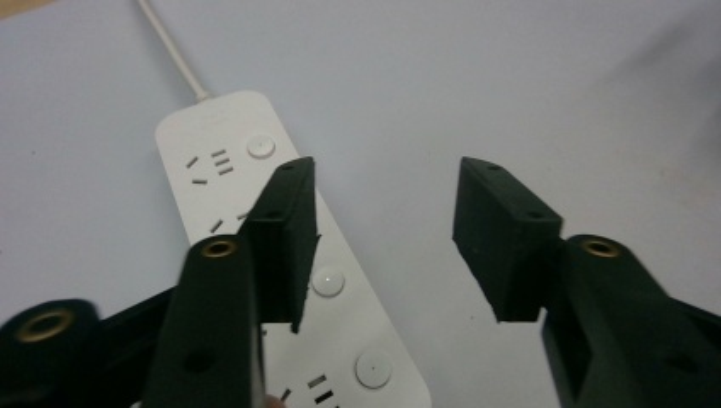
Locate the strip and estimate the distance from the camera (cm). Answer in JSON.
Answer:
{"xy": [340, 281], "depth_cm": 17.0}

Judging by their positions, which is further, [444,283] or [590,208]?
[590,208]

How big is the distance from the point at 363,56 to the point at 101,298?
0.237m

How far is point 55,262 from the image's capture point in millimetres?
201

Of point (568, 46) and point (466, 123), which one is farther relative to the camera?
point (568, 46)

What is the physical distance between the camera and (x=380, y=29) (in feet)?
1.007

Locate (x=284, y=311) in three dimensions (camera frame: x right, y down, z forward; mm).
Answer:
(-17, 25, 85)

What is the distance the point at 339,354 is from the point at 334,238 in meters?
0.053

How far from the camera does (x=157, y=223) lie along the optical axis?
0.704ft

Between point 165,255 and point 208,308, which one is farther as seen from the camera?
point 165,255

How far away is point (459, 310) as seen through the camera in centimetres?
19.7

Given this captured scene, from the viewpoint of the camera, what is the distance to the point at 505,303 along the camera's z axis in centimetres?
8.4

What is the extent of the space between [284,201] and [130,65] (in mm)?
267

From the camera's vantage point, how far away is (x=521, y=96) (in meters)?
0.276

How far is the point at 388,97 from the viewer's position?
0.885 ft

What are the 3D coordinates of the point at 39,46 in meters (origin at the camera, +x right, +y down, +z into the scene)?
(-0.247, -0.122, 0.283)

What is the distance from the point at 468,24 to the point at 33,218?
0.341 m

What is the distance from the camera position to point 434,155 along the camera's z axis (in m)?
0.246
